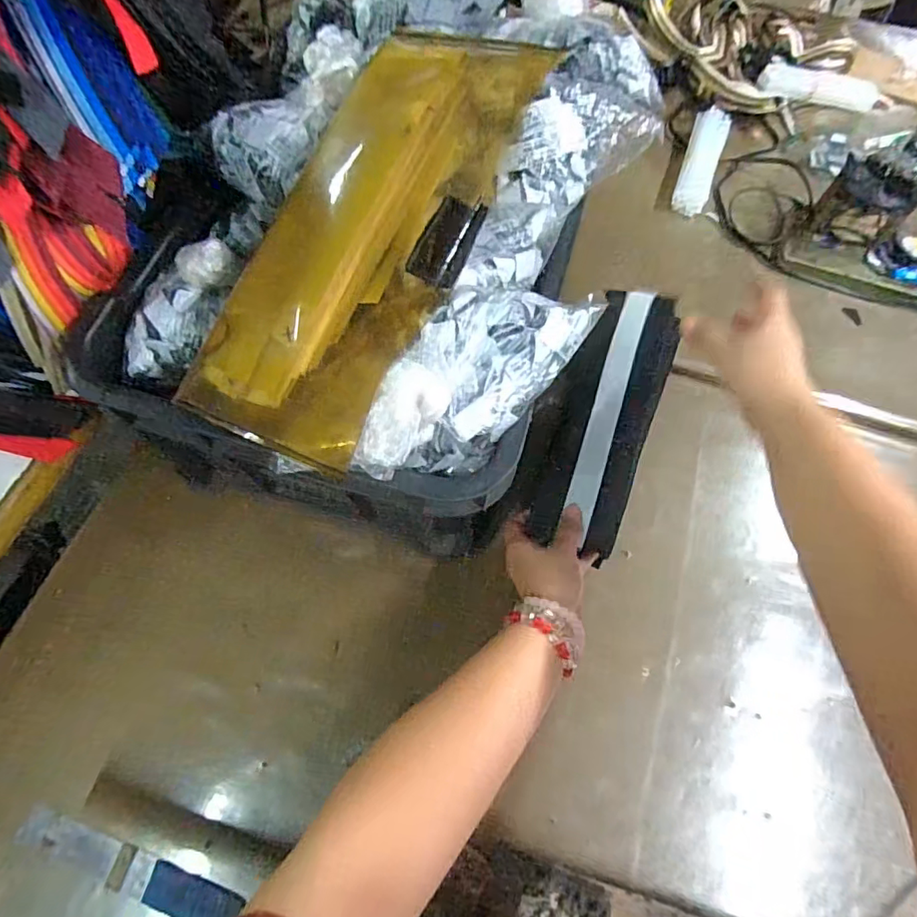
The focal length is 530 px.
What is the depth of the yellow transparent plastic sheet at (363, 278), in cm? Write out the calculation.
Opposite edges: (485, 39), (259, 439)
Real size ≈ 34.5 cm
Size in the image = √((485 - 259)² + (439 - 39)²) = 459 px
Distance from the camera = focal length · real size / size in the image = 530 · 34.5 / 459 = 39.8 cm
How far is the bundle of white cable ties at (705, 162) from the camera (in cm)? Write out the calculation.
Opposite edges: (717, 107), (683, 216)
Real size ≈ 16.1 cm
Size in the image = √((717 - 683)² + (216 - 107)²) = 114 px
Distance from the camera = focal length · real size / size in the image = 530 · 16.1 / 114 = 74.9 cm
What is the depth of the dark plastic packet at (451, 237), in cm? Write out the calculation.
Opposite edges: (465, 202), (425, 284)
Real size ≈ 6.2 cm
Size in the image = √((465 - 425)² + (284 - 202)²) = 91 px
Distance from the camera = focal length · real size / size in the image = 530 · 6.2 / 91 = 36.1 cm
